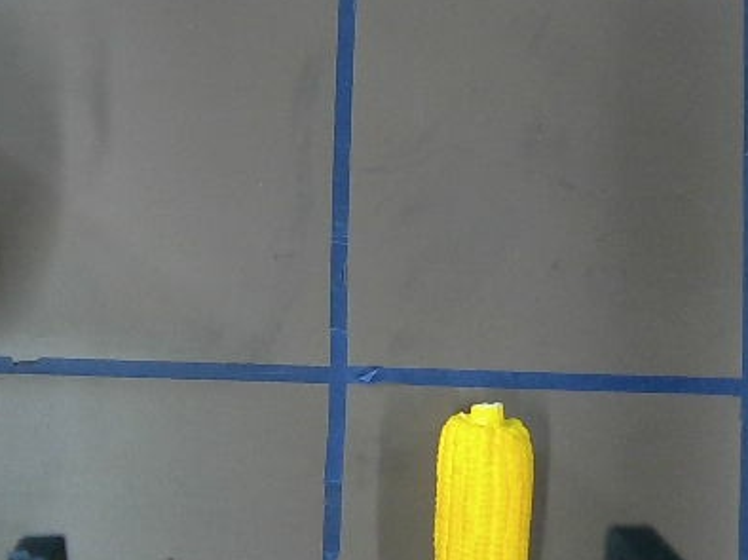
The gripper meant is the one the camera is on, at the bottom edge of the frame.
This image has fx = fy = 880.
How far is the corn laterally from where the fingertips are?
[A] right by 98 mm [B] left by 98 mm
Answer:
[A] right by 98 mm
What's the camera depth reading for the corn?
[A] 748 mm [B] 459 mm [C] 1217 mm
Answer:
[B] 459 mm
